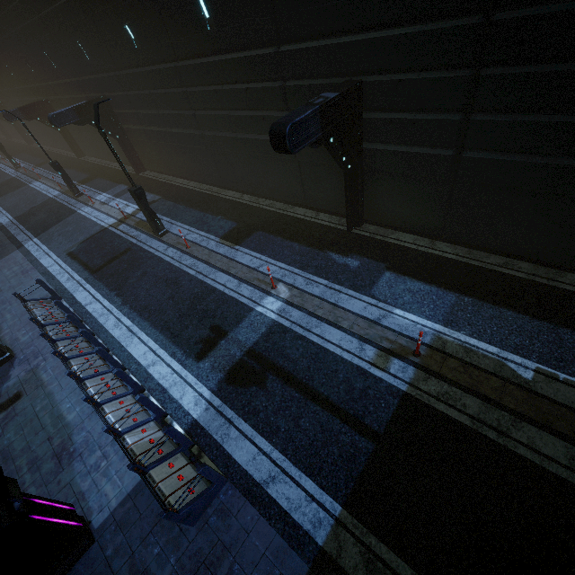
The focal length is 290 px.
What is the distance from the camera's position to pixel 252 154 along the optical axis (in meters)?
13.3

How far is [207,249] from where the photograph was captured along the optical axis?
12711 millimetres

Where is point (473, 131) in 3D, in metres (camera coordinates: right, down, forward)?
(4.83, -4.06, 7.48)

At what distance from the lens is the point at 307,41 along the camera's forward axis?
8.84 m

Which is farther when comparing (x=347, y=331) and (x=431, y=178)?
(x=431, y=178)

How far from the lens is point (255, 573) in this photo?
16.9 ft

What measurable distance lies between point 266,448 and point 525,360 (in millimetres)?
6398

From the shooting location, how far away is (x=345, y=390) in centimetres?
712

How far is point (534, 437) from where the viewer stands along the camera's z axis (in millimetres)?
5734

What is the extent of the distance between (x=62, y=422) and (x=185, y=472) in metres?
4.53

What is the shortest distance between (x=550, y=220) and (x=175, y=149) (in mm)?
18247

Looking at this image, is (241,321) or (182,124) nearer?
(241,321)

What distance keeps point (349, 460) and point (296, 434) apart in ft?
4.21

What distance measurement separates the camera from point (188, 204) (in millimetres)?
16203

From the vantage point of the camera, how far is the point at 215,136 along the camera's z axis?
1406cm

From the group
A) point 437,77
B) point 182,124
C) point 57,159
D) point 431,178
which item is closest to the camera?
point 437,77

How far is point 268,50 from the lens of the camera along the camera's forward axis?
9594 mm

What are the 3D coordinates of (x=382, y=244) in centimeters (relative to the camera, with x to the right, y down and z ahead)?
(351, -158, 1064)

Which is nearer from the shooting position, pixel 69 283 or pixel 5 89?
pixel 69 283

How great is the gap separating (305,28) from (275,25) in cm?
119

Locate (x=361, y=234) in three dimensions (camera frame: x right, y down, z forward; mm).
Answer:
(2919, -2105, 11320)

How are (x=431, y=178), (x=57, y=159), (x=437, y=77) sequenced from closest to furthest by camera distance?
(x=437, y=77) → (x=431, y=178) → (x=57, y=159)

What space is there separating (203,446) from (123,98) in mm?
19765
